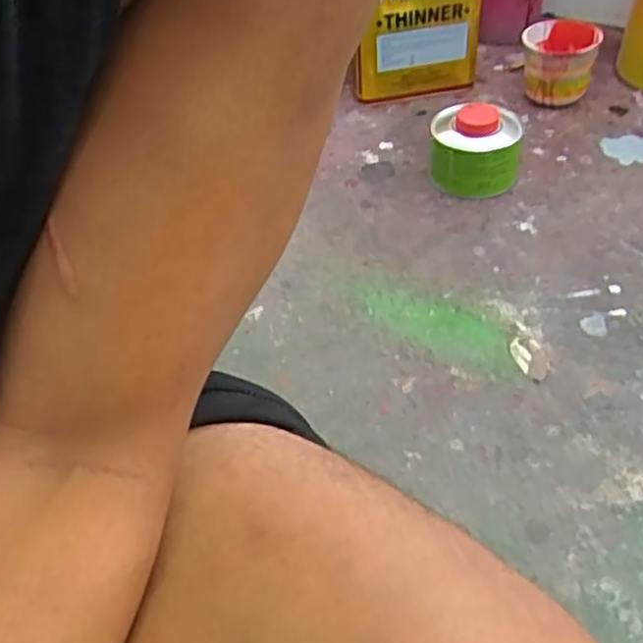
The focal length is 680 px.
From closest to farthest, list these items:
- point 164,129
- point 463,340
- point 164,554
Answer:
point 164,129
point 164,554
point 463,340

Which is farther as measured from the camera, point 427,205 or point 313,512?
point 427,205

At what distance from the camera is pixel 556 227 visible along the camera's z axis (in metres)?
0.712

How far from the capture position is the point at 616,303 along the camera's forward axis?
63.3 cm

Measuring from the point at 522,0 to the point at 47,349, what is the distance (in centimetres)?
95.8

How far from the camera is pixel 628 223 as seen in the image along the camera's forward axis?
72.3 centimetres

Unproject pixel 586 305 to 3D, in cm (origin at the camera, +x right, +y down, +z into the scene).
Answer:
(24.6, -1.5, 63.2)

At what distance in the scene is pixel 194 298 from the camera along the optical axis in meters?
0.225

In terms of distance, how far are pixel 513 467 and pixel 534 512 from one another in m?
0.038

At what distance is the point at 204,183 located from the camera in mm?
204

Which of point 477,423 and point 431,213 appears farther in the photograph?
point 431,213

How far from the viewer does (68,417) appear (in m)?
0.233

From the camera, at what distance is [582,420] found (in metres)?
0.538

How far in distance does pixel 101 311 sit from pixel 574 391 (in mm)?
443

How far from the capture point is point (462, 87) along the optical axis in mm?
935

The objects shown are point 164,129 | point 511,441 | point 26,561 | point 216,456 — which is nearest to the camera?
point 164,129

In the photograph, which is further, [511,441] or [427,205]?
[427,205]

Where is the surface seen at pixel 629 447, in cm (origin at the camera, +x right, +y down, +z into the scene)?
(23.5, 9.6, 51.9)

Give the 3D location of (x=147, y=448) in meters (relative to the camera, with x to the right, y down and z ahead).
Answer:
(-0.063, 0.046, 0.249)

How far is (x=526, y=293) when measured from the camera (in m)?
0.649

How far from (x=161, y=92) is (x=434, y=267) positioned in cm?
52.5

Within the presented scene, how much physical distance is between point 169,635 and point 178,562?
0.026 meters

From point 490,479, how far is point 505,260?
251 mm
